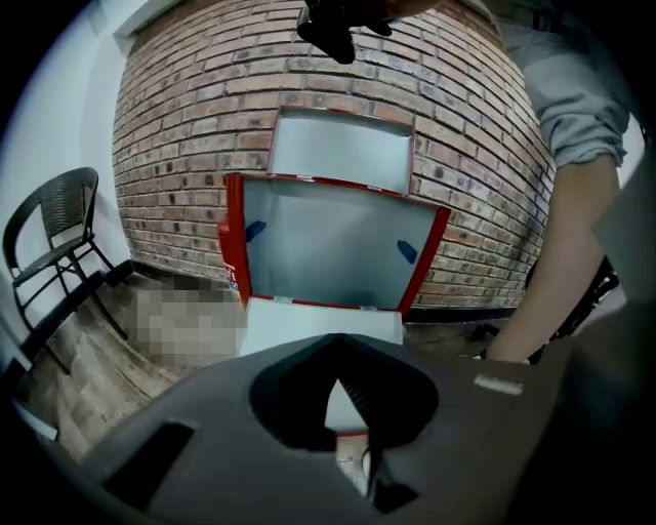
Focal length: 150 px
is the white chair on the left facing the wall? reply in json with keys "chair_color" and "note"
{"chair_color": "black", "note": "the chair on the left is black, not white"}
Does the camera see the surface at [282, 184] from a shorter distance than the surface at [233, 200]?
No.
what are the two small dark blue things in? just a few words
the open box
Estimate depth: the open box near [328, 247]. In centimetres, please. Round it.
Around 42 centimetres.
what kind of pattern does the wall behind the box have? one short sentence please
it has rows of bricks with lighter mortar lines between them.
